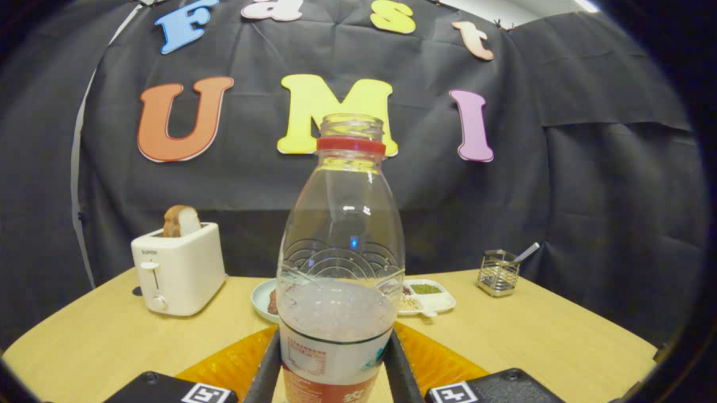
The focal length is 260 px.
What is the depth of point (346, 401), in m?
0.114
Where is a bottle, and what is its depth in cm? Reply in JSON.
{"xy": [342, 240], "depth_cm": 10.1}
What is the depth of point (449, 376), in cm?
8.2
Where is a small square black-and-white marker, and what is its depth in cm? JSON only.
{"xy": [454, 394], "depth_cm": 6.3}
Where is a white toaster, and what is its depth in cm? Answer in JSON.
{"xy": [177, 262], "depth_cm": 38.0}
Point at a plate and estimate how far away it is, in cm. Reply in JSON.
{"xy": [262, 291], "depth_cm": 51.9}
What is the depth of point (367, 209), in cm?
10.4
